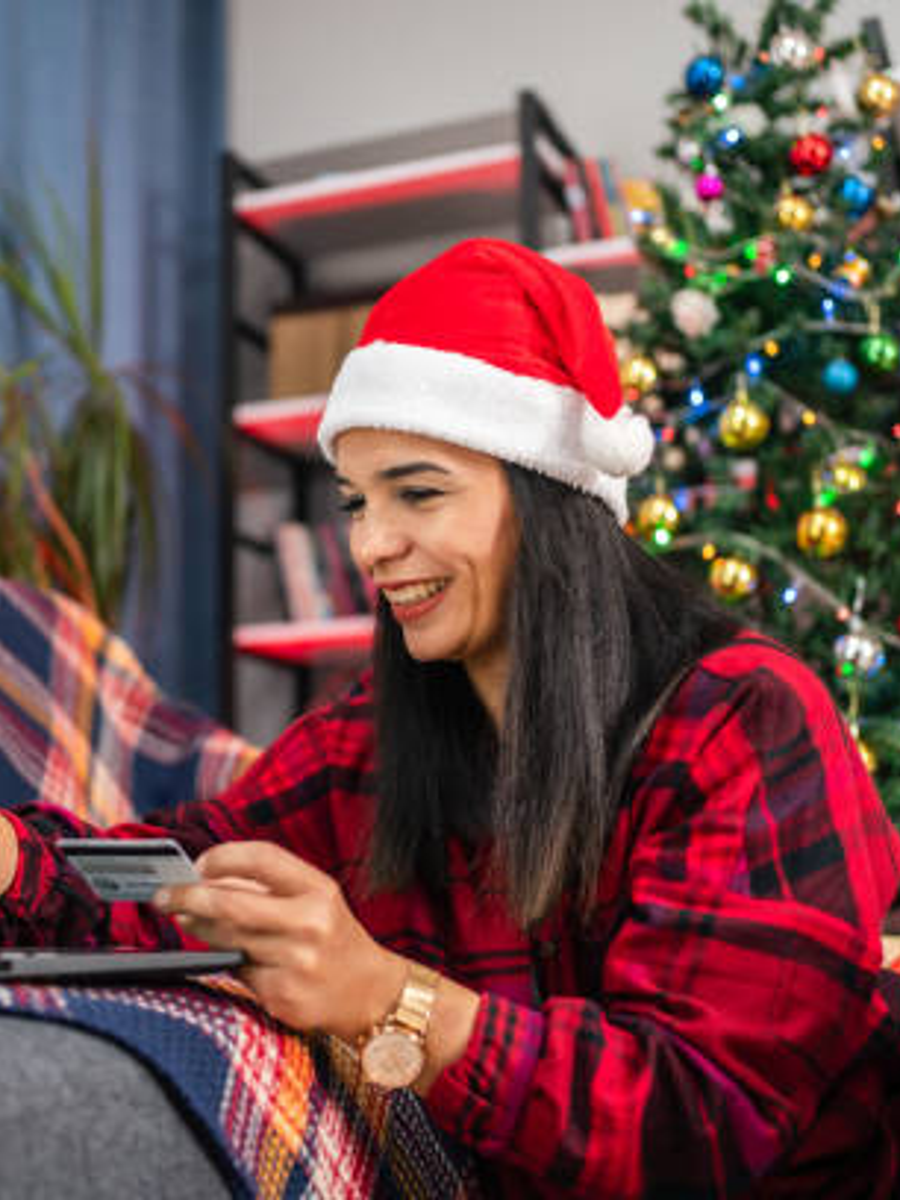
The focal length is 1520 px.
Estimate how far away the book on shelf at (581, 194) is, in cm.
317.6
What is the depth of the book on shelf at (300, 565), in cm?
332.8
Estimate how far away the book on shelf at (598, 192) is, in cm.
317.2
